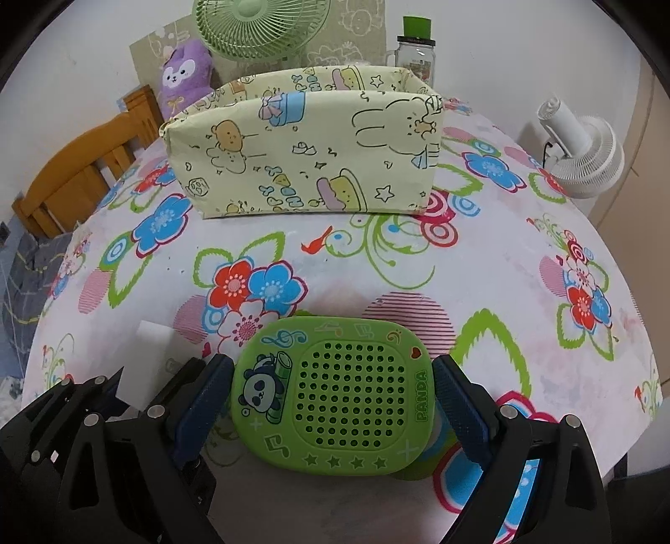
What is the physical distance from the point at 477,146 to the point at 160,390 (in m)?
0.407

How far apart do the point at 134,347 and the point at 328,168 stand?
15.9 cm

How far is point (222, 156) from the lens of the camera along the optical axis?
0.152m

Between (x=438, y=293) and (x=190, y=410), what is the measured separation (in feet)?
0.482

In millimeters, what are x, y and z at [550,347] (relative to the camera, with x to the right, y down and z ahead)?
(145, 40, 123)

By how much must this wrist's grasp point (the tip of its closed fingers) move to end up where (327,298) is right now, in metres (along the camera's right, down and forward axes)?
(-0.005, -0.029, 0.028)

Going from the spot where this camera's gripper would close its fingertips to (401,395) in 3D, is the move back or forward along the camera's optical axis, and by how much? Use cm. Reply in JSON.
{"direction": "back", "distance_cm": 2.8}

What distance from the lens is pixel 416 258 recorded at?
6.68 inches

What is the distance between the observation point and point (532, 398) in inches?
4.24

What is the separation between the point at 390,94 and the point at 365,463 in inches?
7.24

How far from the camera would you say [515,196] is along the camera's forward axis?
0.683 ft

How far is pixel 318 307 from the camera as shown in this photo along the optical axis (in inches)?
6.09

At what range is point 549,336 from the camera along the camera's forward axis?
12.7cm

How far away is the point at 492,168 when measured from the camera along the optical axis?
0.783 ft

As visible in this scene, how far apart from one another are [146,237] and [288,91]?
0.719ft

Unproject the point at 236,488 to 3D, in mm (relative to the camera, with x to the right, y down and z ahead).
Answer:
(-50, 105, 96)

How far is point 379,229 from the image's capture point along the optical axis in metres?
0.187

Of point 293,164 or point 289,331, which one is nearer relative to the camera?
point 289,331

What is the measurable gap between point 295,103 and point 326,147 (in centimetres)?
3.5

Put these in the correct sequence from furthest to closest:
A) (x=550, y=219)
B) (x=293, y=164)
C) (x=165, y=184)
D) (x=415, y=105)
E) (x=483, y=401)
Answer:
1. (x=165, y=184)
2. (x=550, y=219)
3. (x=293, y=164)
4. (x=415, y=105)
5. (x=483, y=401)

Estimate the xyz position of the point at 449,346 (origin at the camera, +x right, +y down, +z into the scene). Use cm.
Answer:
(6.6, 3.4, 13.4)

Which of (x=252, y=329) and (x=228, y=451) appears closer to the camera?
(x=228, y=451)

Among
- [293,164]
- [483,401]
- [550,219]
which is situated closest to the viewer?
[483,401]

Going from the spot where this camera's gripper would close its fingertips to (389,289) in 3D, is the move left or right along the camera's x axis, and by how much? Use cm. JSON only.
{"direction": "right", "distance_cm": 3.4}

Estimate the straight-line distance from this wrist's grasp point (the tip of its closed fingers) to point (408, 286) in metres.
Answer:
0.066

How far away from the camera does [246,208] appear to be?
196mm

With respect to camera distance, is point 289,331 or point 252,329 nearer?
point 289,331
